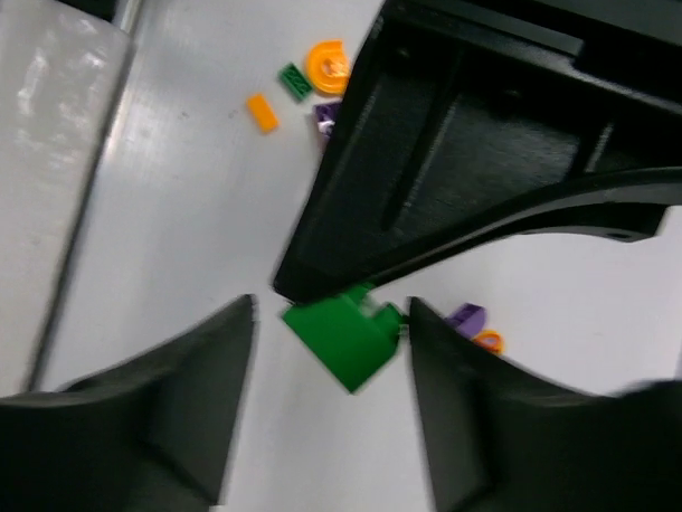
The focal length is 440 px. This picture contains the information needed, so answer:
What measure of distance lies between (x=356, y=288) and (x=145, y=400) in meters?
0.070

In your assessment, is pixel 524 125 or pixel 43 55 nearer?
pixel 524 125

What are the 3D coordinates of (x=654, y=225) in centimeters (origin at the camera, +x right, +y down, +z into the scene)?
(10.3, -1.0, 14.2)

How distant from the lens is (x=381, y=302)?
438mm

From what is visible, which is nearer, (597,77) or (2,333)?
(597,77)

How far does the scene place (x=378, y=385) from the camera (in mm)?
442

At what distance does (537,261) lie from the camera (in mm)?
488

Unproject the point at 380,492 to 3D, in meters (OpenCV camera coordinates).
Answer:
(0.041, 0.242, 0.450)

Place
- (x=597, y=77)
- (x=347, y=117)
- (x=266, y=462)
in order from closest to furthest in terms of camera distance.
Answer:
1. (x=597, y=77)
2. (x=347, y=117)
3. (x=266, y=462)

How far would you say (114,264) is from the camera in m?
0.369

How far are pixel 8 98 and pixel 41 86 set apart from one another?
26mm

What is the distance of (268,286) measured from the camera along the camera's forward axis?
0.406 metres

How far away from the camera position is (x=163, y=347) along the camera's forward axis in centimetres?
9.9

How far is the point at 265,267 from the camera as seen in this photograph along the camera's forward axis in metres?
0.404

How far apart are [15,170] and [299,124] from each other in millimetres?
232

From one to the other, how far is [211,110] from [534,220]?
31.8cm

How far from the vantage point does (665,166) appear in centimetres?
10.5

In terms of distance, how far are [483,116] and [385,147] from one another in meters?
0.027

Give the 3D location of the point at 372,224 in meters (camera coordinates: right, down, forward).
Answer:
(0.009, -0.009, 0.120)

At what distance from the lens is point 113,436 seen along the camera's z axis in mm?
61

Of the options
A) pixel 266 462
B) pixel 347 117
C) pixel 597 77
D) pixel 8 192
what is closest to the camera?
pixel 597 77

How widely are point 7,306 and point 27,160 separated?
116 millimetres
